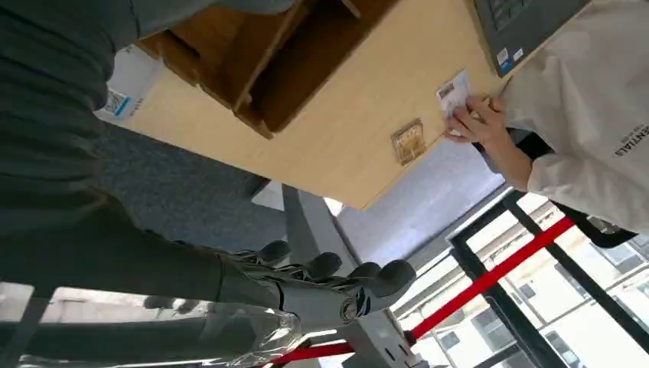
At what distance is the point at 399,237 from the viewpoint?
9.872ft

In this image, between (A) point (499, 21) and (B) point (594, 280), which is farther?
(B) point (594, 280)

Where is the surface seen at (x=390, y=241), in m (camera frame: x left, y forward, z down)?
(-0.591, 2.982, 0.492)

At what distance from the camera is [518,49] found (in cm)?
47.2

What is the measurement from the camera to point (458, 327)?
3.315m

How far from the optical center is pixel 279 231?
199.0 cm

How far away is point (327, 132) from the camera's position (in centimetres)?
45.2

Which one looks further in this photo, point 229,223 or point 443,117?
point 229,223

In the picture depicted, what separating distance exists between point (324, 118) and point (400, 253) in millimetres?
3119

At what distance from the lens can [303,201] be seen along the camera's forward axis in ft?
4.900

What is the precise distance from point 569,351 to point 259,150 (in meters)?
3.387

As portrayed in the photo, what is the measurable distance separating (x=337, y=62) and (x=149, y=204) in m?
1.391

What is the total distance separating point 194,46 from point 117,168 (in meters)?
1.156

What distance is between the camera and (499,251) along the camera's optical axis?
336.3 centimetres

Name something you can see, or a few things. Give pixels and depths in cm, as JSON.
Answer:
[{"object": "small brown sensor block", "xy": [409, 142], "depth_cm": 55.2}]

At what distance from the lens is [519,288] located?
3.011 metres

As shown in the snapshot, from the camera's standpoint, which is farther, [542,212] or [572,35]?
[542,212]

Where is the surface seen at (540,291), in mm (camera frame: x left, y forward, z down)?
(-1911, 2906, 932)
